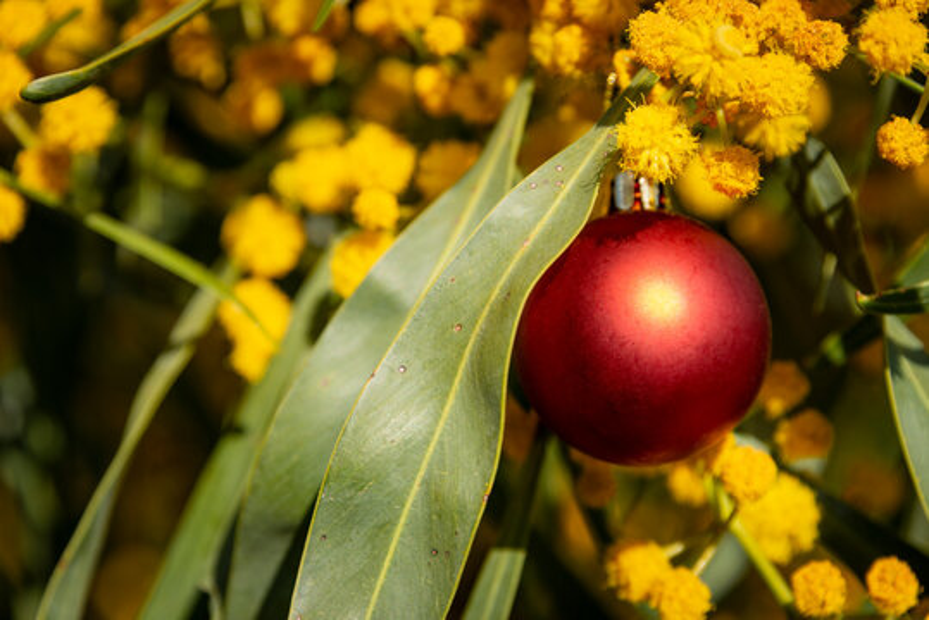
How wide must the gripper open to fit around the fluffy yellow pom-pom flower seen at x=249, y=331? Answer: Approx. 0.010 metres
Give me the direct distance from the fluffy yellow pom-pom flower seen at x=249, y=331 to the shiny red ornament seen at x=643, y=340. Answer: Approx. 0.067 metres
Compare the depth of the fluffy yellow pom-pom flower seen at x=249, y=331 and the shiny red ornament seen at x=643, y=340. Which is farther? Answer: The fluffy yellow pom-pom flower
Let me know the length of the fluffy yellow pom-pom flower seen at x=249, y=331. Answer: Approx. 0.014 metres
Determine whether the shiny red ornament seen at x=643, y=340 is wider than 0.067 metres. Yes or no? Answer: No
